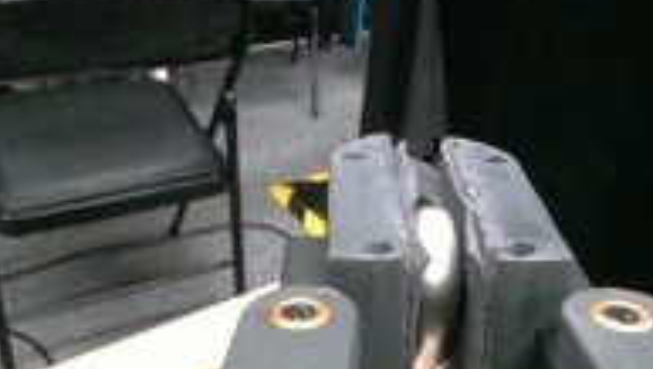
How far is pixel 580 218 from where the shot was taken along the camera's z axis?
1.504 metres

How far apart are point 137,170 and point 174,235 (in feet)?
1.947

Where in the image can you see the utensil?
(431,255)

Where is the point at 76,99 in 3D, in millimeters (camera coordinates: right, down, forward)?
(-474, -162, 1417)

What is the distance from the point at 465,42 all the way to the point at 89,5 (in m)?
0.916

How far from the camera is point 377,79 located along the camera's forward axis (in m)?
1.774

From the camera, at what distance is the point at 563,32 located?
1.402 m

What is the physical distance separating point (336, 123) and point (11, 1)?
150.5 centimetres

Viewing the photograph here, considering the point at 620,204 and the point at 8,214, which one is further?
the point at 620,204

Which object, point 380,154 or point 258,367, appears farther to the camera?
point 380,154

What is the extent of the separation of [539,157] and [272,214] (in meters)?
0.712

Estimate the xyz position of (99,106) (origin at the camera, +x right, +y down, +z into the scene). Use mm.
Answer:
(-427, -148, 1409)

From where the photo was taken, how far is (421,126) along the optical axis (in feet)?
5.978

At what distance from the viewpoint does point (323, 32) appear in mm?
2694

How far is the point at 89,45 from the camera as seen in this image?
1.075m

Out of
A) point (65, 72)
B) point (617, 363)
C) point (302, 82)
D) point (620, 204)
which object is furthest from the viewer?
point (302, 82)

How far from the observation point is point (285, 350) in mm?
66

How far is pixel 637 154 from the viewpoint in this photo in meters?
1.333
